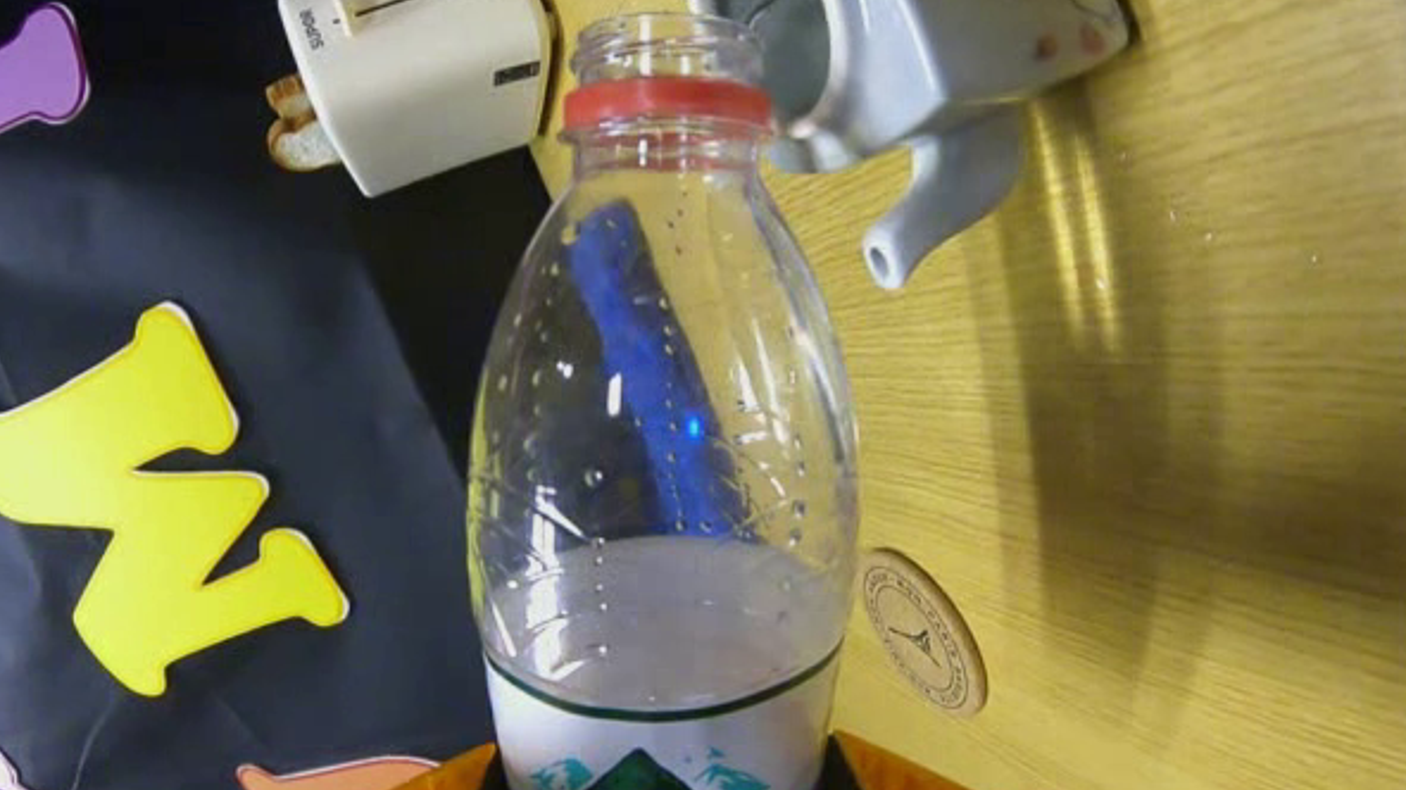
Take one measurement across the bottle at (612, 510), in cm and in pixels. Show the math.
Actual size ≈ 5.2 cm
Opposite edges: (467, 510), (855, 510)
Apparent size = 855 - 467 = 388 px
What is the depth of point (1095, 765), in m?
0.254
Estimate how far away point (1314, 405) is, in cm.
11.9
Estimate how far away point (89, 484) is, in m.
0.526
